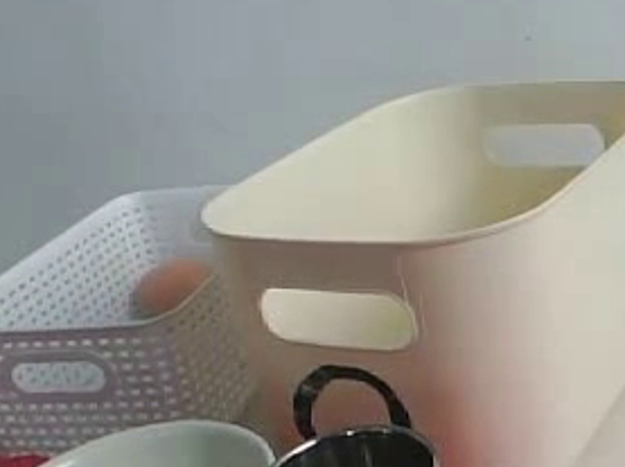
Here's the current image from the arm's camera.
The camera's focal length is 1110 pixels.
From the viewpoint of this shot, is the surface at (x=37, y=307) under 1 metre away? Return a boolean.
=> True
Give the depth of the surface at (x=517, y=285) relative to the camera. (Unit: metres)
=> 0.417
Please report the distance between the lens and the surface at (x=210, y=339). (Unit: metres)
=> 0.558
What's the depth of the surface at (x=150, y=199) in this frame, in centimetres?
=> 72.1
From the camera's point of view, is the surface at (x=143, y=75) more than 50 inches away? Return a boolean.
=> False
